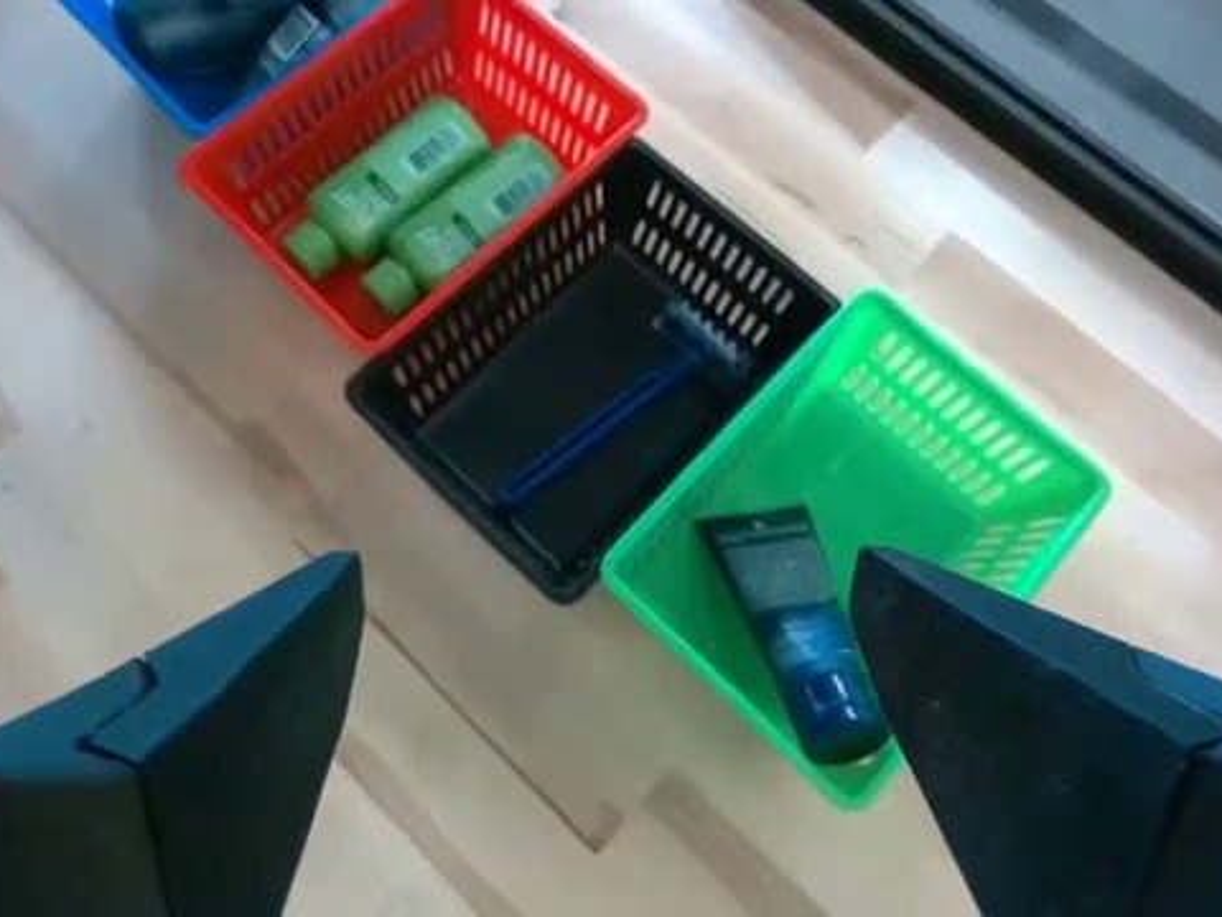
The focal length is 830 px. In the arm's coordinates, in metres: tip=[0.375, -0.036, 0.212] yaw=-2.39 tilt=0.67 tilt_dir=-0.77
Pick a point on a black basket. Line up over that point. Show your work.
Black basket: pixel (579, 411)
Where the gripper would land: (598, 682)
Error right in the picture ≈ -0.007 m
Error up in the picture ≈ 0.109 m
Picture right, in the arm's axes = (cos(yaw), sin(yaw)) = (cos(-2.39), sin(-2.39)) = (-0.731, -0.683)
Picture up, in the arm's axes = (-sin(yaw), cos(yaw)) = (0.683, -0.731)
Move = error right × picture right + error up × picture up = -0.007 × (-0.731, -0.683) + 0.109 × (0.683, -0.731) = (0.080, -0.075) m
Goal = tip + move = (0.375, -0.036) + (0.080, -0.075) = (0.455, -0.111) m
Distance to move = √(0.080² + (-0.075)²) = 0.110 m
Already lined up (within 0.02 m)? 0.110 ≥ 0.02, so no
